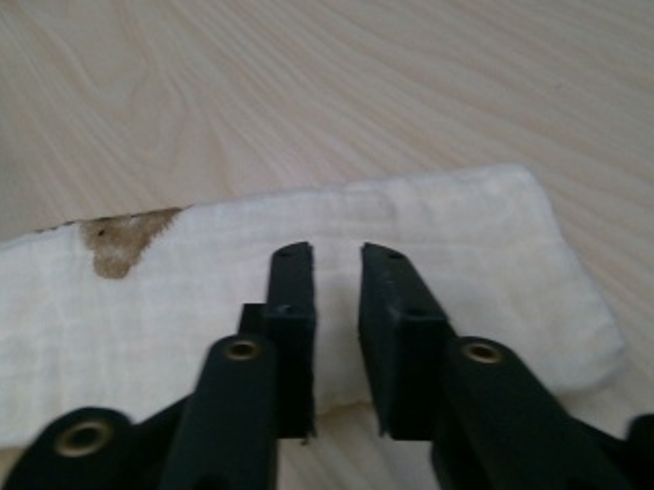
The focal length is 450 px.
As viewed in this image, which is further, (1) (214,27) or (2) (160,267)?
(1) (214,27)

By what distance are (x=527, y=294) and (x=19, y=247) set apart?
0.138m

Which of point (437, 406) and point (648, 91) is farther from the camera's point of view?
point (648, 91)

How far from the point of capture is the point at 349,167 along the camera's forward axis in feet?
0.564

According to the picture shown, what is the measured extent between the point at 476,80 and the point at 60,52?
0.205 metres

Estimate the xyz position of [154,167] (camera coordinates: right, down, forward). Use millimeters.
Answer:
(-69, -31, 173)

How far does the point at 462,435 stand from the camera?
0.203ft

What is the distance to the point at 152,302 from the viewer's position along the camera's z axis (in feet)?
0.364

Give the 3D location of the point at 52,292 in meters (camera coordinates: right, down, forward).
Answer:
(-0.073, 0.013, 0.112)

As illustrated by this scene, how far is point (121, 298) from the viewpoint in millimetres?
112

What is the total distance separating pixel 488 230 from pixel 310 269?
6.2cm

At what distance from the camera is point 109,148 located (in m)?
0.179

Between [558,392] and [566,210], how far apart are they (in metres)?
0.081

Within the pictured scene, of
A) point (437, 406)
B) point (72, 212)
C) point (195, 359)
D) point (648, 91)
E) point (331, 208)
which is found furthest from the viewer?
point (648, 91)

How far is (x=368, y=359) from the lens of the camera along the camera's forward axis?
88 millimetres

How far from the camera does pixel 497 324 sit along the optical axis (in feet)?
0.361

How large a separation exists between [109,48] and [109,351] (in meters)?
0.181

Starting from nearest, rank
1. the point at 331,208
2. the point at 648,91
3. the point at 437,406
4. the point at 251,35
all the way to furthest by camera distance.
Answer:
the point at 437,406 < the point at 331,208 < the point at 648,91 < the point at 251,35

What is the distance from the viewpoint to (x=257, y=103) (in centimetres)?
19.3

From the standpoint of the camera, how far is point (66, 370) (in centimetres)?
9.8

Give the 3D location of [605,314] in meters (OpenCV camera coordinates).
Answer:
(0.064, 0.016, 0.109)

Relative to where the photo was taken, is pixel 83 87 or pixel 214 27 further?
pixel 214 27

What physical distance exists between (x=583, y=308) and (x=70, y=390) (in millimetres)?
119
